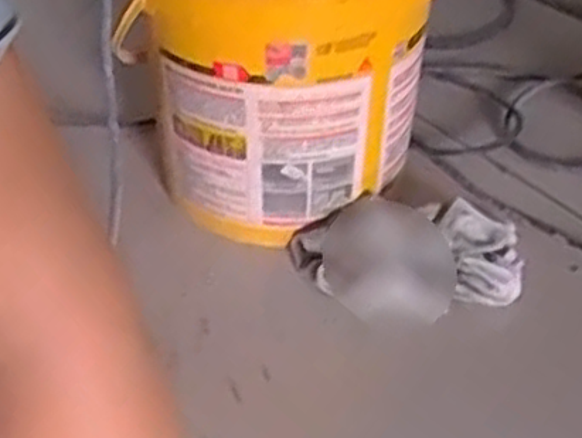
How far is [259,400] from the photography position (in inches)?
25.79

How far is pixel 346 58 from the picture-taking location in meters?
0.674

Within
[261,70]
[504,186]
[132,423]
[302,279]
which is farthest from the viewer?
[504,186]

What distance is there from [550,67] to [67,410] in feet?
2.857

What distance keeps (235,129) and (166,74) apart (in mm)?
69

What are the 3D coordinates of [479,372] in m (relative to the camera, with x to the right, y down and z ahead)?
(0.128, 0.104, 0.684)

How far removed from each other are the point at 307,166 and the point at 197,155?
87mm

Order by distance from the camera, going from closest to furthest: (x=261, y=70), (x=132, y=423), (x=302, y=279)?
(x=132, y=423)
(x=261, y=70)
(x=302, y=279)

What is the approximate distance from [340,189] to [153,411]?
1.401 feet

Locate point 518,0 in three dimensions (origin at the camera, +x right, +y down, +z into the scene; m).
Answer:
(0.254, -0.244, 1.100)

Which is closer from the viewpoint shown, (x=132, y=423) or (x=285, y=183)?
(x=132, y=423)

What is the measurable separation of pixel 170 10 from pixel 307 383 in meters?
0.281

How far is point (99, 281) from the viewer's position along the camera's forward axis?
0.318 meters

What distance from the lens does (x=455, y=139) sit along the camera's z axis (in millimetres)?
928

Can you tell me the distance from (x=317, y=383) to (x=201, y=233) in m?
0.177

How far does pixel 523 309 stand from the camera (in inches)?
28.94

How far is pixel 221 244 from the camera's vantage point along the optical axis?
31.64 inches

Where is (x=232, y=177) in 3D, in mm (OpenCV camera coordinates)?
(-44, -31, 745)

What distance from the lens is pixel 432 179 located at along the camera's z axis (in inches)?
34.58

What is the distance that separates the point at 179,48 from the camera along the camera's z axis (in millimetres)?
689

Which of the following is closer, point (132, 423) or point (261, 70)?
point (132, 423)

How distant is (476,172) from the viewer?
876 mm
